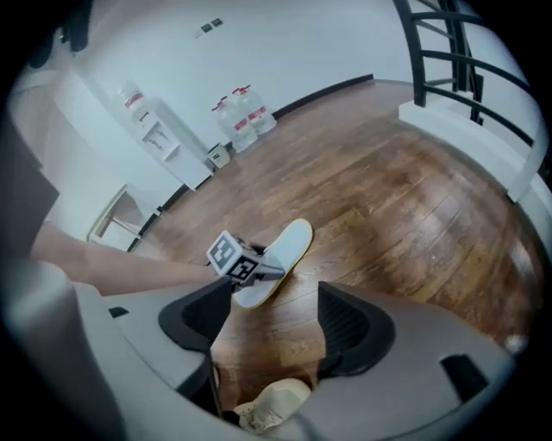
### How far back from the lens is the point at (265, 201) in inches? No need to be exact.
25

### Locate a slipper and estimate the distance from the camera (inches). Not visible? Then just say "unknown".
(282, 254), 16 inches

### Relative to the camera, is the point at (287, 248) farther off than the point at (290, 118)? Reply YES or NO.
NO

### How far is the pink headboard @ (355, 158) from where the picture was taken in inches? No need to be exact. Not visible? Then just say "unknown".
unknown

